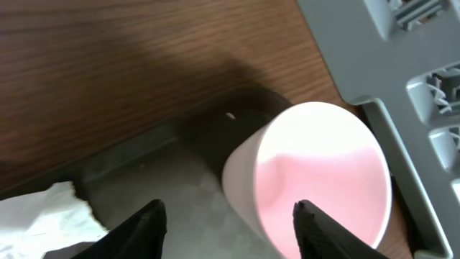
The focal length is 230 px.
Question: If the jaws kept going straight ahead, would they pass within 2 cm of the pale pink cup?
a. Yes
b. No
Answer: b

Question: What advance is still needed to bring the fingertips level with the pale pink cup?
a. 1 cm
b. 3 cm
c. 6 cm
d. 2 cm
Answer: c

